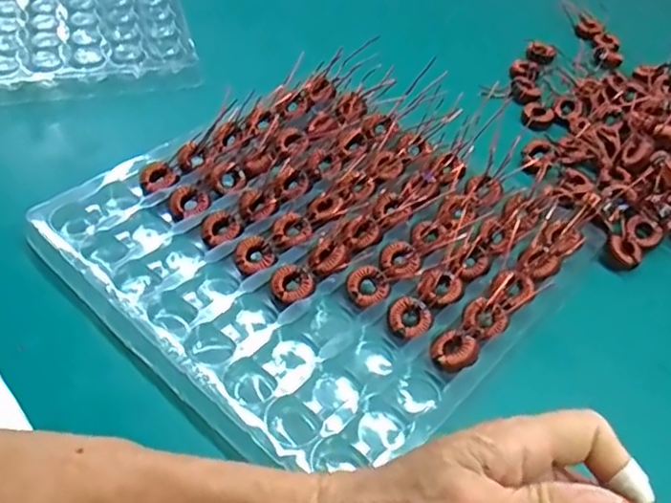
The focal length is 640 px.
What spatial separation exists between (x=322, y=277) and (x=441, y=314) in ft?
0.257

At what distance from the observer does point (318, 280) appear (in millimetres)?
410

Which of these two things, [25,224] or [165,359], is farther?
[25,224]

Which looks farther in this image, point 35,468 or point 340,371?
point 340,371

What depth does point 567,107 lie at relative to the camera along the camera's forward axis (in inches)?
22.87

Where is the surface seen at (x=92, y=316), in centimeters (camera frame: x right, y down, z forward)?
(-14.8, 3.9, 39.2)

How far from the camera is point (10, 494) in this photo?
0.259 metres

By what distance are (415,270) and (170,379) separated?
0.169m

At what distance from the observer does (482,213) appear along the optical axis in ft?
1.495

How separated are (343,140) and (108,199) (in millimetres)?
182

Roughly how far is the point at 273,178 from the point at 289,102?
0.096m

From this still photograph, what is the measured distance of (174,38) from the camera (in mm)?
602

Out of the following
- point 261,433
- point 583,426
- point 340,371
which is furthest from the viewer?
point 340,371

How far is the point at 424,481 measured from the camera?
0.245m

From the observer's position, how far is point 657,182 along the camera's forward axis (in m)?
0.476

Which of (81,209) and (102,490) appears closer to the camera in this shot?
(102,490)

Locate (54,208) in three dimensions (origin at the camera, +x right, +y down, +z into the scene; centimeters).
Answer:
(-18.6, -2.8, 42.7)

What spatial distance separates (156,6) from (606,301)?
1.656 feet

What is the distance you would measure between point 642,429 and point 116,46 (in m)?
0.522

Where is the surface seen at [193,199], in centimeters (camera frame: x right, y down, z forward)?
(-9.9, -3.6, 44.9)

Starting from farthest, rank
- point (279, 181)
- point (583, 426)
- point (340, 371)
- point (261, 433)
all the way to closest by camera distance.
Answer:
point (279, 181) > point (340, 371) > point (261, 433) > point (583, 426)

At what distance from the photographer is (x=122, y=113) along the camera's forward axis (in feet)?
1.735

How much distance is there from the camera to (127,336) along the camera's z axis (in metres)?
0.374
